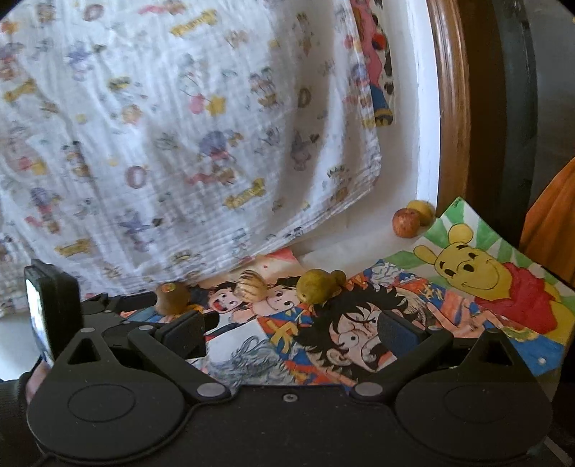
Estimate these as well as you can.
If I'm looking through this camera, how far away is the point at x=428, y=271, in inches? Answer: 17.5
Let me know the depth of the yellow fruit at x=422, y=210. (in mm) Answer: 563
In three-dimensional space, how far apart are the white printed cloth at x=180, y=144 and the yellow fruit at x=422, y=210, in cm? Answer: 51.6
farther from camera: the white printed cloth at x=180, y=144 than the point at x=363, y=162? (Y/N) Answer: N
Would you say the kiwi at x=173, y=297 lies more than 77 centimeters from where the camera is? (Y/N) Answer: N
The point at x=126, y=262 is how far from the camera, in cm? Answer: 38.4
